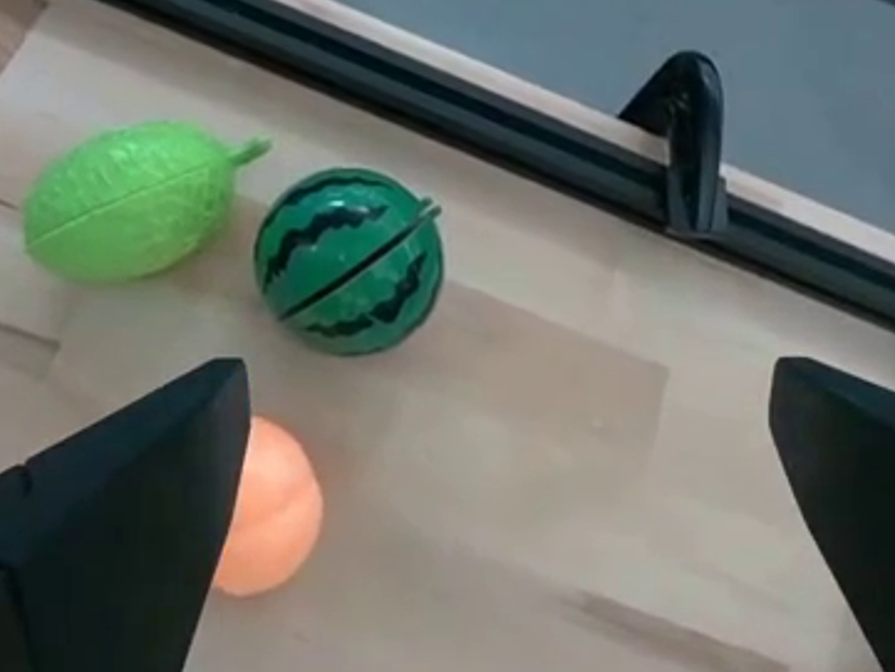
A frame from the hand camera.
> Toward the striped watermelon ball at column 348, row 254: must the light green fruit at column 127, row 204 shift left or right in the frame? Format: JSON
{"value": "right"}
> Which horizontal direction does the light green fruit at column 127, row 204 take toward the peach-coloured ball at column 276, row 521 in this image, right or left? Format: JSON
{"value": "right"}
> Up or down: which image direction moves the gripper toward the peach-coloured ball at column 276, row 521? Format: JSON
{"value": "down"}
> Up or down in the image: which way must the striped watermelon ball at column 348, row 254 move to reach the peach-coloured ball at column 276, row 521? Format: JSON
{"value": "down"}
